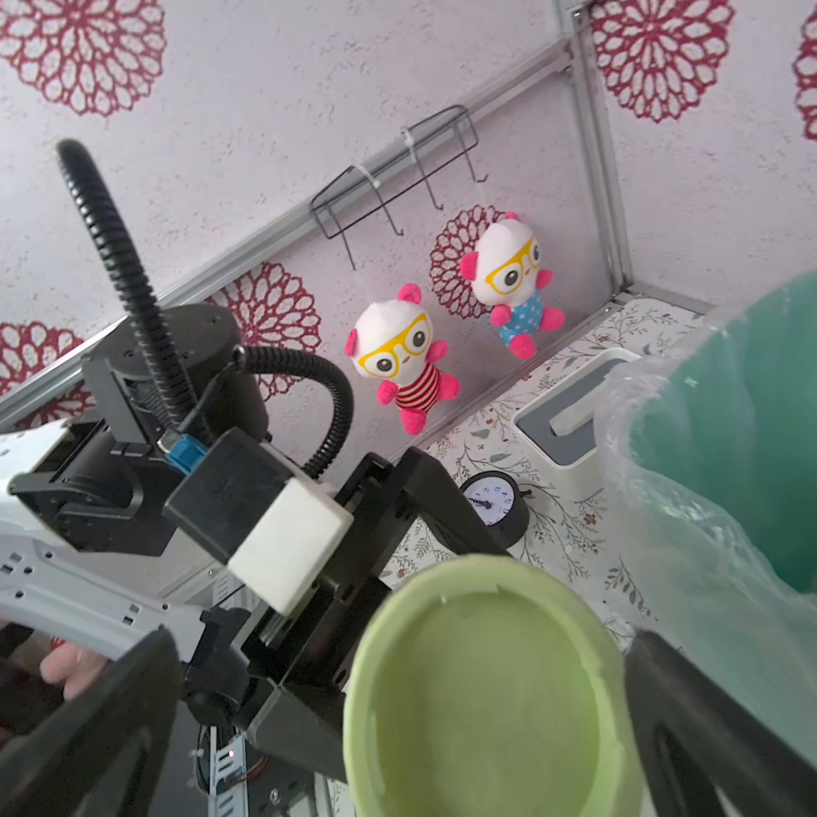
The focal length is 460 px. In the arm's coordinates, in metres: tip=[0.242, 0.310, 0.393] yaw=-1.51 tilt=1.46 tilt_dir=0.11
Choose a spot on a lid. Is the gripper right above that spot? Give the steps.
Lid: at (485, 692)
Spot straight below the gripper: (476, 744)
Offset right in the picture ≈ 0.005 m
Offset up in the picture ≈ 0.009 m
Picture right, in the arm's axes = (cos(yaw), sin(yaw)) = (cos(-1.51), sin(-1.51)) = (0.061, -0.998)
Picture up, in the arm's axes = (-sin(yaw), cos(yaw)) = (0.998, 0.061)
Move = offset right × picture right + offset up × picture up = 0.005 × (0.061, -0.998) + 0.009 × (0.998, 0.061) = (0.009, -0.004) m
Goal = tip + move = (0.242, 0.310) + (0.009, -0.004) = (0.251, 0.306) m
Length of the move = √(0.009² + (-0.004)²) = 0.010 m
Lined up (within 0.02 m)? 0.010 < 0.02, so yes
